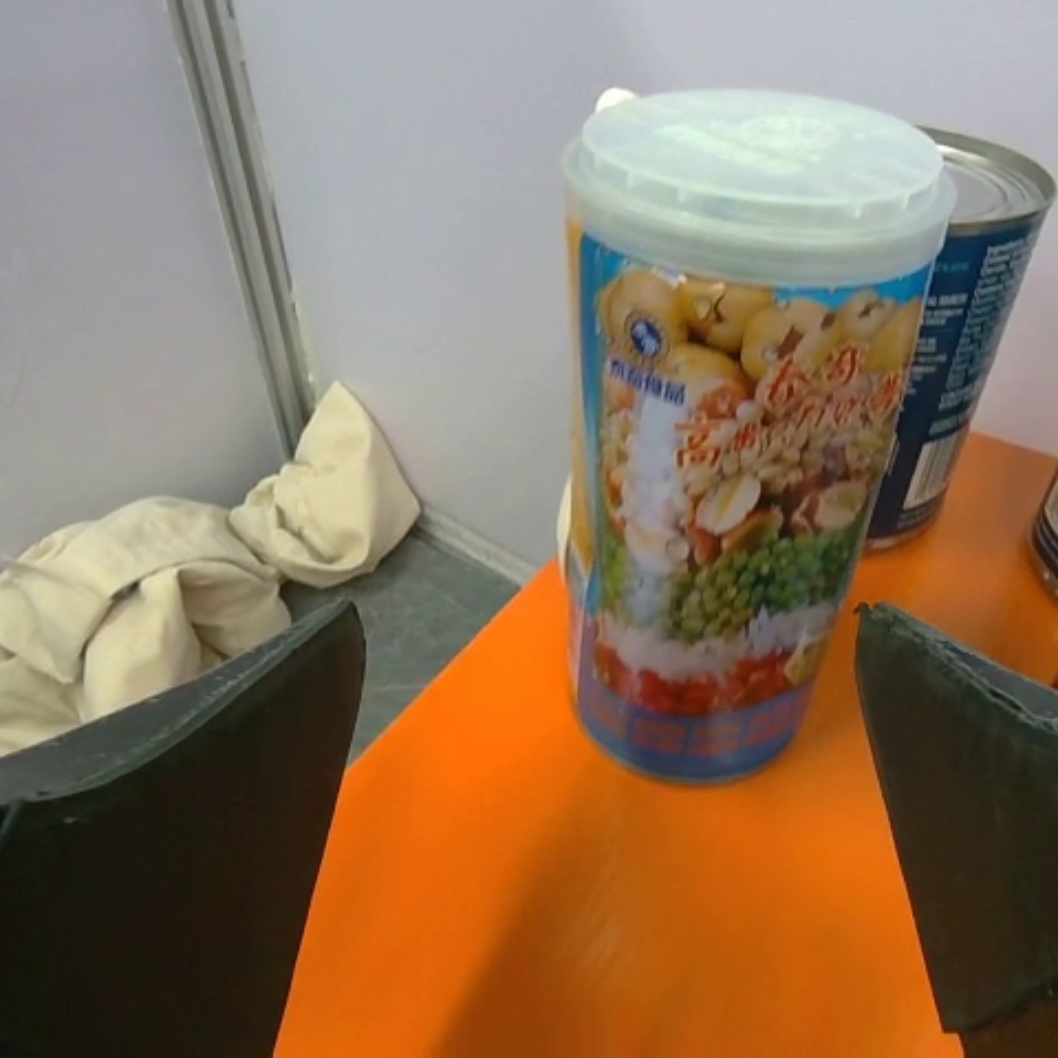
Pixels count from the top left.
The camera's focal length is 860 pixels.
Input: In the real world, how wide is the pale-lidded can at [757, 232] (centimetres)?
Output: 6.1
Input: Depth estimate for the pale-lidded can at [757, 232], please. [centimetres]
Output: 12.4
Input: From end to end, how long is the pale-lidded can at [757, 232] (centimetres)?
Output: 14.7
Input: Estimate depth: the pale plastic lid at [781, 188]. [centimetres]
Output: 12.6
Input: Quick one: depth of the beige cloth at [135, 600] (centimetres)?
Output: 57.0
